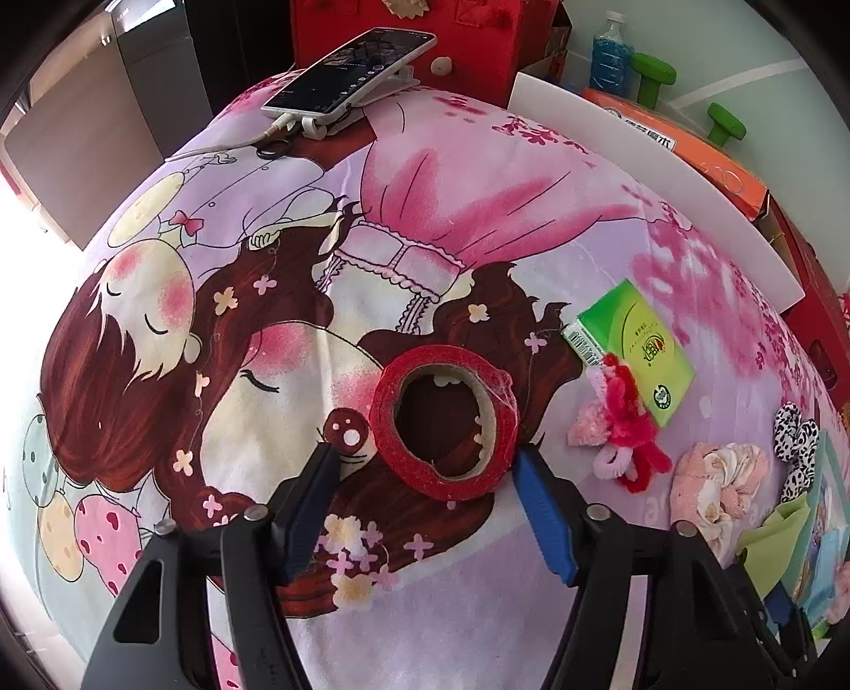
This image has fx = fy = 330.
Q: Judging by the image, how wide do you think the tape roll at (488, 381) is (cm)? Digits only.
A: 5.3
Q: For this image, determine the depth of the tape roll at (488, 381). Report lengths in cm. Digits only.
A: 11.8
